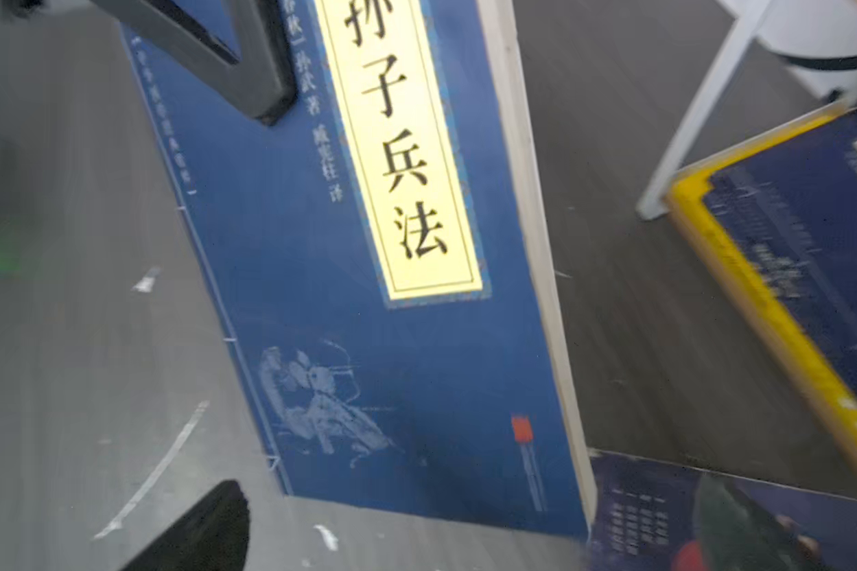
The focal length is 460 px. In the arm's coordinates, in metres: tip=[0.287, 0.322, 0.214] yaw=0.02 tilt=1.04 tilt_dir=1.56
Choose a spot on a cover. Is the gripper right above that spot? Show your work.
Cover: pixel (388, 246)
Going straight down, the gripper lands at: (461, 520)
Gap right in the image ~ -0.025 m
Gap up in the image ~ 0.063 m
Image right, in the arm's axes = (cos(yaw), sin(yaw)) = (cos(0.02), sin(0.02)) = (1.000, 0.020)
Image up, in the arm's axes = (-sin(yaw), cos(yaw)) = (-0.020, 1.000)
Move = gap right * image right + gap up * image up = -0.025 * (1.000, 0.020) + 0.063 * (-0.020, 1.000) = (-0.026, 0.062) m
Target = tip + move = (0.287, 0.322) + (-0.026, 0.062) = (0.261, 0.384) m
Length of the move = sqrt((-0.026)**2 + 0.062**2) = 0.067 m
Lined up (within 0.02 m)? 0.067 >= 0.02, so no
